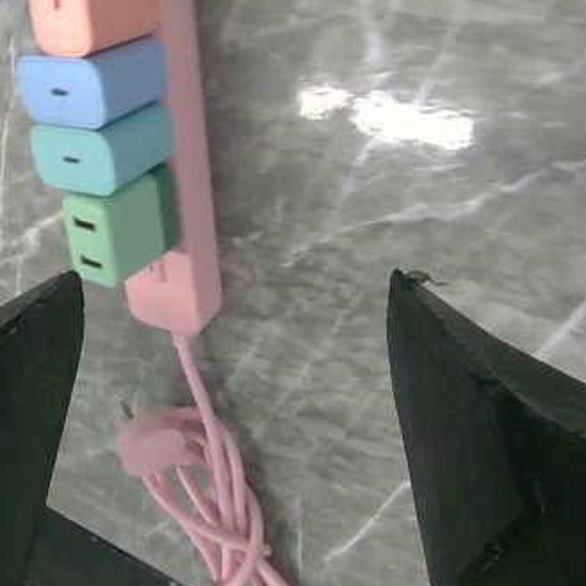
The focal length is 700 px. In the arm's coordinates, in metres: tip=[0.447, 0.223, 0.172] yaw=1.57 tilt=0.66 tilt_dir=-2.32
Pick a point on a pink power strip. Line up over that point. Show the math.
Pink power strip: pixel (177, 294)
Spot straight below the gripper: (444, 100)
Error right in the picture ≈ -0.112 m
Error up in the picture ≈ -0.107 m
Picture right, in the arm's axes = (cos(yaw), sin(yaw)) = (cos(1.57), sin(1.57)) = (0.001, 1.000)
Picture up, in the arm's axes = (-sin(yaw), cos(yaw)) = (-1.000, 0.001)
Move = error right * picture right + error up * picture up = -0.112 * (0.001, 1.000) + (-0.107) * (-1.000, 0.001) = (0.107, -0.112) m
Target = tip + move = (0.447, 0.223) + (0.107, -0.112) = (0.554, 0.111) m
Distance to move = sqrt(0.107^2 + (-0.112)^2) = 0.155 m
Lined up to begin with (within 0.02 m)? 0.155 >= 0.02, so no
